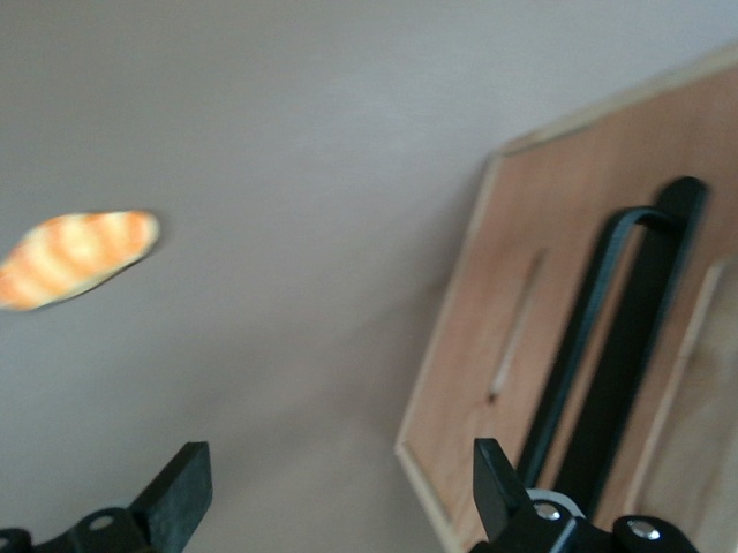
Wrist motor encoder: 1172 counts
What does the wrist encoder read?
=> The wrist motor encoder reads 1172 counts.
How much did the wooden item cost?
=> I can't tell its price from a photo.
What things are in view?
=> A wooden panel, a black handle, a striped orange object and gripper fingers
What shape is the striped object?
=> It is an elongated oval with rounded ends.
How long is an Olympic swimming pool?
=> 50 metres
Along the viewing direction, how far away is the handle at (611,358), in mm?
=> 212 mm.
